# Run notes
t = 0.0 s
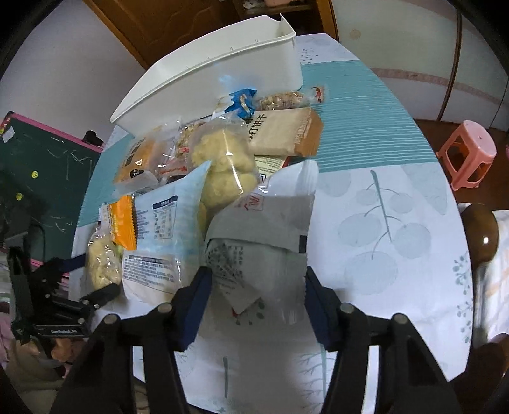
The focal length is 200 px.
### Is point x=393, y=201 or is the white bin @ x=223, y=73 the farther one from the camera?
It would be the white bin @ x=223, y=73.

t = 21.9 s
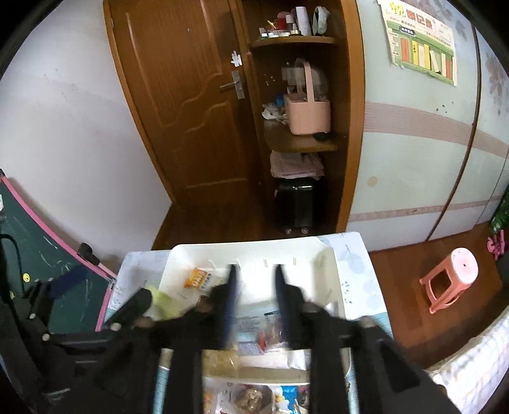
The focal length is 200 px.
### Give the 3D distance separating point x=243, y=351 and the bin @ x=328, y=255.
approx 223 mm

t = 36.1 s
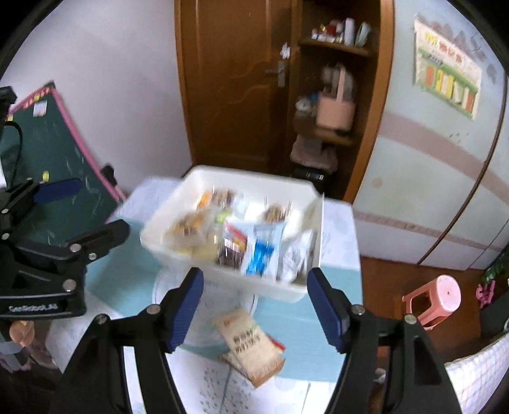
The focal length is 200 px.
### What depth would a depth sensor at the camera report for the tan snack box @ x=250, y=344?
Looks like 243 mm.

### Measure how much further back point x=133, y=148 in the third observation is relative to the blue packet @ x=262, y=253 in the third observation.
That's about 685 mm.

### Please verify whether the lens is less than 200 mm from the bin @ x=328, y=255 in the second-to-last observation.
No.

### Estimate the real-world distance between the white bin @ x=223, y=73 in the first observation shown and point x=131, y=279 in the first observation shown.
Best guess: 251 mm.

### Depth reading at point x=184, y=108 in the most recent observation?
1342 mm from the camera.

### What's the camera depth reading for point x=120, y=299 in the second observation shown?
Close to 391 mm.

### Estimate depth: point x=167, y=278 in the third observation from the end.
That's 129 mm.

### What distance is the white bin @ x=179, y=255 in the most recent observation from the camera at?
287 mm from the camera.

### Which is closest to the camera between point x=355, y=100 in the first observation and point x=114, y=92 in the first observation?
That would be point x=355, y=100 in the first observation.

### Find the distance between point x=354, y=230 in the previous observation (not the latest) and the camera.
The depth is 927 mm.

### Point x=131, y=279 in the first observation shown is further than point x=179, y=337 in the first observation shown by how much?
Point x=131, y=279 in the first observation shown is farther by 98 mm.

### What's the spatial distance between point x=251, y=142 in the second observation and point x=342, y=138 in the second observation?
Roughly 768 mm in a straight line.

